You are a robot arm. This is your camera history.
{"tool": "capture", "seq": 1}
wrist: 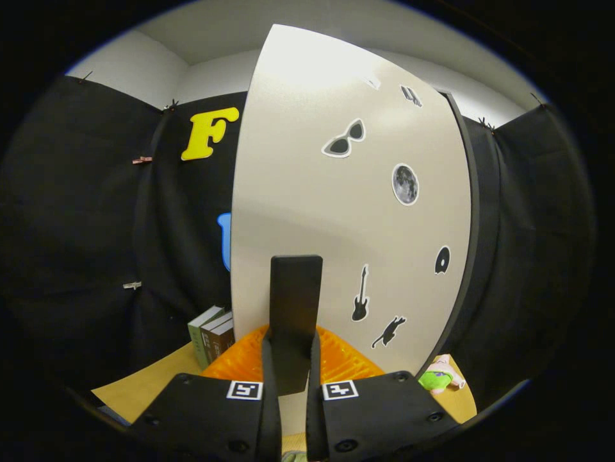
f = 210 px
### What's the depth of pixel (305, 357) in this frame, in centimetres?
11.4cm

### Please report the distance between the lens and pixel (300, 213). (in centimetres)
14.5cm

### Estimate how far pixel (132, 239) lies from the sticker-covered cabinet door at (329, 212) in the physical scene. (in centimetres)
96.5cm

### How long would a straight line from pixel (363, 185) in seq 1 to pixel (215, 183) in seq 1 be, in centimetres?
75.1cm

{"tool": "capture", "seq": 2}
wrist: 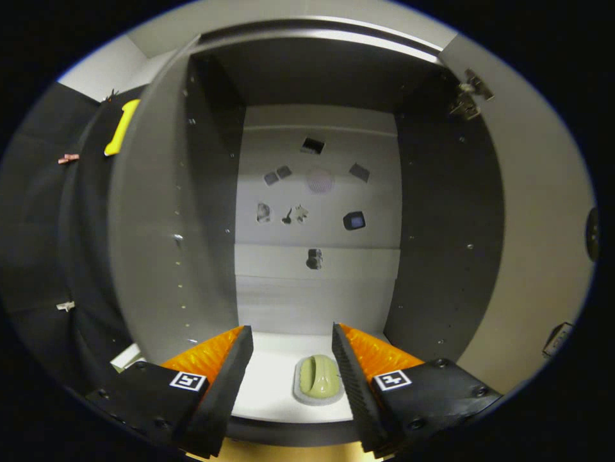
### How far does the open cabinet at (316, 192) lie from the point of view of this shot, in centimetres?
41.5cm

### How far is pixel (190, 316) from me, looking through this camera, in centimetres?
21.6cm

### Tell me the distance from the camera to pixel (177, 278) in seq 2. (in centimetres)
19.7cm

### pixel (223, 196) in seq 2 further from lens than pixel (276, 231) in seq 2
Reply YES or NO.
NO

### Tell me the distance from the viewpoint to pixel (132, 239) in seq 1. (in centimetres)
70.0cm

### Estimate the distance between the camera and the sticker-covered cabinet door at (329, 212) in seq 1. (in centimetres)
15.3cm

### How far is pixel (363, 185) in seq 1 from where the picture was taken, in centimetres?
16.3cm

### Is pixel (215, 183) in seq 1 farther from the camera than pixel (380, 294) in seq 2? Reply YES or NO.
YES

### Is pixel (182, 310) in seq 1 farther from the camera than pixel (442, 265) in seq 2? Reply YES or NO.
YES

